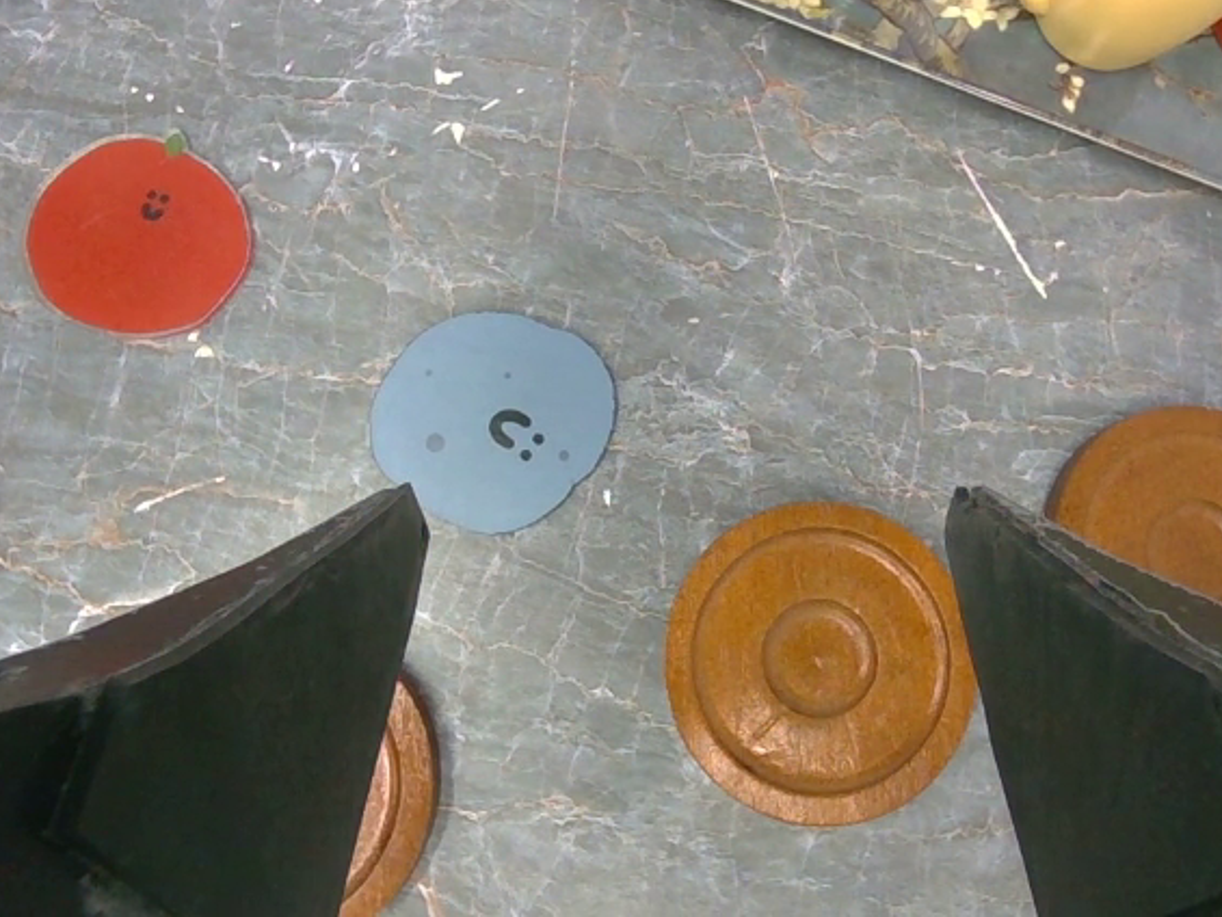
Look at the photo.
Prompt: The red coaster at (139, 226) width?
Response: ~85mm.

